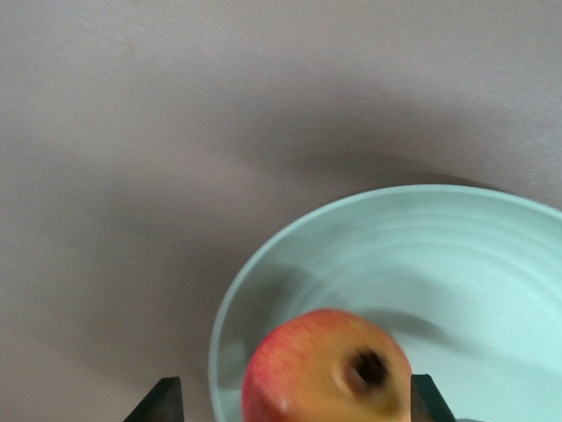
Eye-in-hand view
**Q: lateral offset of the apple @ (328,396) from the end effector's fingertips. (in cm) Count right as positive.**
+1.3

